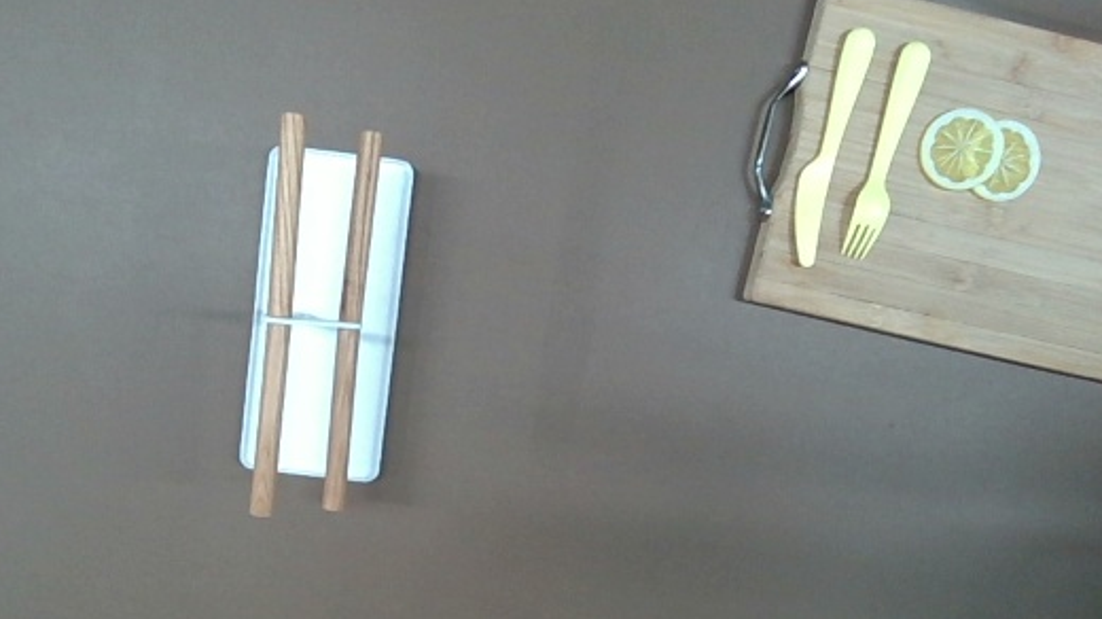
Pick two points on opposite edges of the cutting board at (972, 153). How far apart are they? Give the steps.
Real size ≈ 24.0 cm
Opposite edges: (929, 342), (1003, 22)
Apparent size = √((1003 − 929)² + (342 − 22)²) = 328 px
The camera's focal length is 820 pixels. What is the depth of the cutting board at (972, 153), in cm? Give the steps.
Distance = focal length × real size / apparent size = 820 × 24.0 / 328 = 60.0 cm
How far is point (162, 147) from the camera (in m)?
0.60
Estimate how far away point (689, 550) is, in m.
0.65
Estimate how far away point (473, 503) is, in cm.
63.8
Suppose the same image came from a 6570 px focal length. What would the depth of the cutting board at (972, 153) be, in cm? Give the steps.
Distance = focal length × real size / apparent size = 6570 × 24.0 / 328 = 480.7 cm
